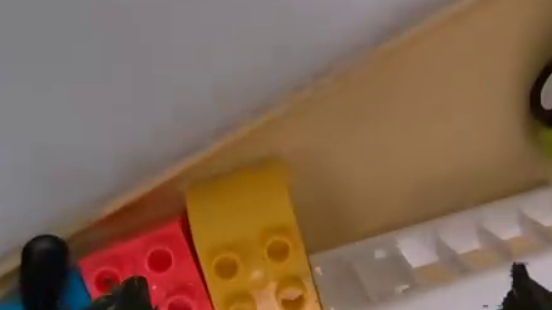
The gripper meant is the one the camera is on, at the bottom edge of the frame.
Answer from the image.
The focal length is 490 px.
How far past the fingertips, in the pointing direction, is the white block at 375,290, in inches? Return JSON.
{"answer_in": 1.6}
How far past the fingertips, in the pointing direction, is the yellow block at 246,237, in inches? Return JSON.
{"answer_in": 2.0}
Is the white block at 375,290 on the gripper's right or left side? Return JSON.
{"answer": "right"}
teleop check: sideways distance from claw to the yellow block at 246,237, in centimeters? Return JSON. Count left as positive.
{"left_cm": 2.4}
